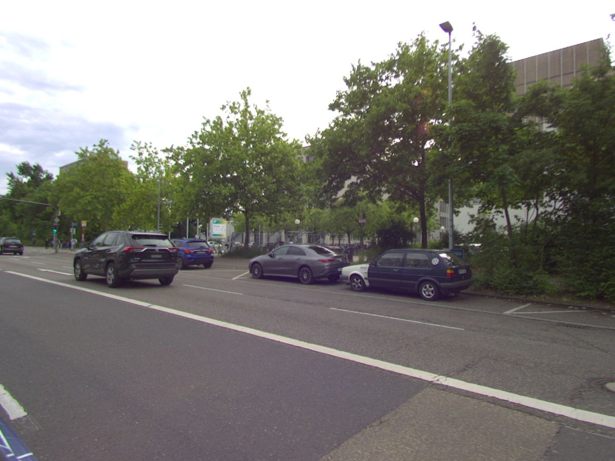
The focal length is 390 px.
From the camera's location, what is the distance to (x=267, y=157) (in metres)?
28.4

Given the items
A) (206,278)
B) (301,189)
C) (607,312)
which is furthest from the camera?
(301,189)

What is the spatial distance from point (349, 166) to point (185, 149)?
1649cm

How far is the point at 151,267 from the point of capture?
10490 millimetres

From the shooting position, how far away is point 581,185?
11.2 meters

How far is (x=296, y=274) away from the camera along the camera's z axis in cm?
1455

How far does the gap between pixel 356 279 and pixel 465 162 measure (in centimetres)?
477

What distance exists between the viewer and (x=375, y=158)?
17206 millimetres

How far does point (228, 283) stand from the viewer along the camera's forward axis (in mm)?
15742

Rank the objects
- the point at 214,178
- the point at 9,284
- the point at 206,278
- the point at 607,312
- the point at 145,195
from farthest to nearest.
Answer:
the point at 145,195
the point at 214,178
the point at 206,278
the point at 9,284
the point at 607,312

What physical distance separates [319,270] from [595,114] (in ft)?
29.0

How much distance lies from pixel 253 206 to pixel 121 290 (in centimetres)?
1690

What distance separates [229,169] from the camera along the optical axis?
26056 mm

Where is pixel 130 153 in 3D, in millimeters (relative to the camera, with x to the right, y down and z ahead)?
(-17651, -7505, 38498)

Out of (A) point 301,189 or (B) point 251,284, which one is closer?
(B) point 251,284

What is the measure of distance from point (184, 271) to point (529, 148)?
1133 cm

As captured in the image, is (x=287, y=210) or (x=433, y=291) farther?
(x=287, y=210)

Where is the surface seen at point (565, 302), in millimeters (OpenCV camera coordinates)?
(6608, 1794, 10092)

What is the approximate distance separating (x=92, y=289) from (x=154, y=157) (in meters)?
29.4

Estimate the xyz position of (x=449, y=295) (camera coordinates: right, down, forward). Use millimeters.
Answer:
(3778, 1690, 10425)

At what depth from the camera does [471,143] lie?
1115cm

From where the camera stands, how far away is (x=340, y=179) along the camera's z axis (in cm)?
2061

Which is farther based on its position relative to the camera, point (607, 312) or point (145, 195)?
point (145, 195)
